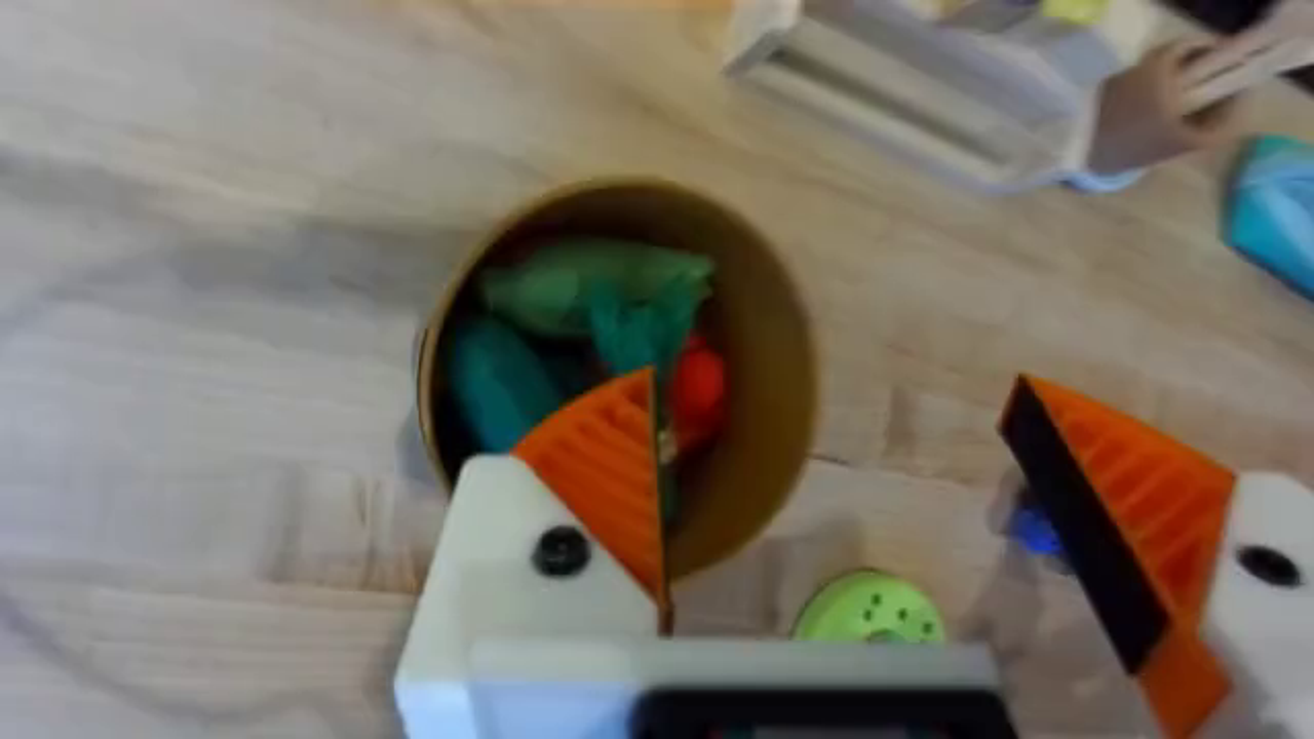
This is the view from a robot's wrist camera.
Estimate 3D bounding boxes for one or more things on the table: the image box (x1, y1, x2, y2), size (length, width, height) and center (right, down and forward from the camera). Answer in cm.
- brown round container: [417, 179, 817, 579]; [13.8, 12.0, 9.4]; [-1.9, -0.2, 29.3] cm

